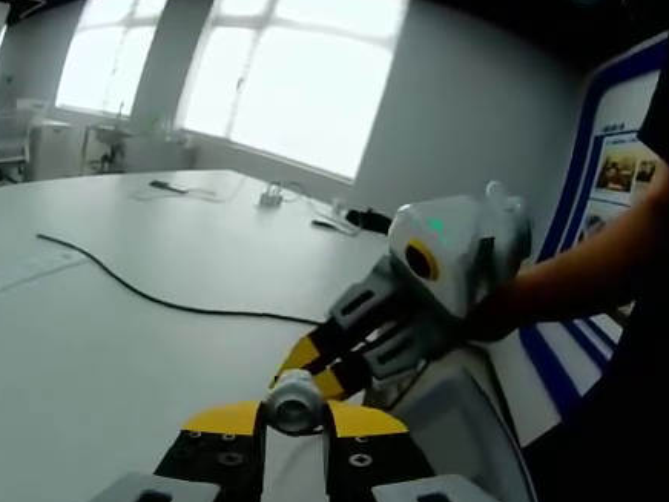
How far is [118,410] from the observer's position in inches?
10.71

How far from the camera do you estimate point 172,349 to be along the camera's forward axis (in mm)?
410

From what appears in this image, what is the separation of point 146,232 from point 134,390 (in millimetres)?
548

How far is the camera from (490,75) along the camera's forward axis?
6.536 ft

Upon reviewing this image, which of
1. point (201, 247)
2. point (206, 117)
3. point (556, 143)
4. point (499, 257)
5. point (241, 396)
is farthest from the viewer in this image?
point (206, 117)

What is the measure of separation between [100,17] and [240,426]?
511.0cm

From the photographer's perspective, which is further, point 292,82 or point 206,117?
point 206,117

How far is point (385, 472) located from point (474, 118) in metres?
2.489

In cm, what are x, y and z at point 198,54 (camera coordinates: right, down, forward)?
(-124.3, -192.0, 252.8)

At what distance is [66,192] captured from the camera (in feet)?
2.578

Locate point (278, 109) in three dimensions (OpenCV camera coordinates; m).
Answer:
(-0.442, -1.184, 2.515)

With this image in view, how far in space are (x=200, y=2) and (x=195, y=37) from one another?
1.464ft

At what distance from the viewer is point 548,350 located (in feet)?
5.310

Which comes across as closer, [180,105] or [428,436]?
[428,436]

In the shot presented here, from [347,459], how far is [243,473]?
27 mm

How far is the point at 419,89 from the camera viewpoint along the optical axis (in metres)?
2.154

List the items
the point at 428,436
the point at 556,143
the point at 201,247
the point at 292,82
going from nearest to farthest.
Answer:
the point at 428,436
the point at 201,247
the point at 556,143
the point at 292,82

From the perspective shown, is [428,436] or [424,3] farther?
[424,3]

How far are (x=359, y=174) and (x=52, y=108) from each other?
14.655 ft

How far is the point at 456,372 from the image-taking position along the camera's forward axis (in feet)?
1.108

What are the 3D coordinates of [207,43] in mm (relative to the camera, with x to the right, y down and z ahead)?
(-1158, -2037, 2525)

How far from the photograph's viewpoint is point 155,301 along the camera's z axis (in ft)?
1.625

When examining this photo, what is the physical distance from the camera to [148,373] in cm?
34.6
